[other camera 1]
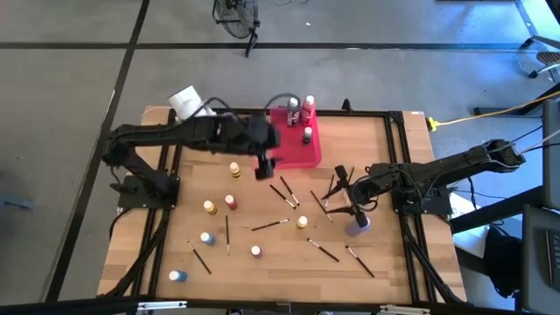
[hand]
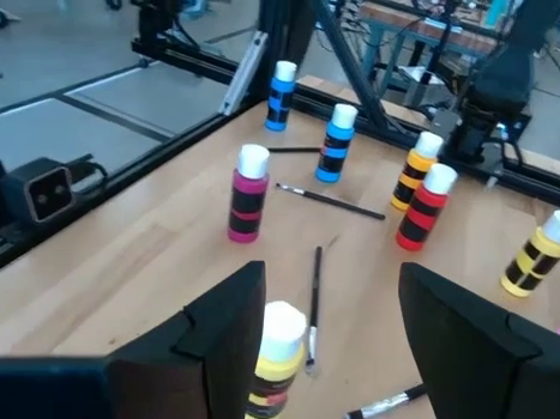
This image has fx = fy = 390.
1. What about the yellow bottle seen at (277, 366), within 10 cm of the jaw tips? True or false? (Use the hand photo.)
False.
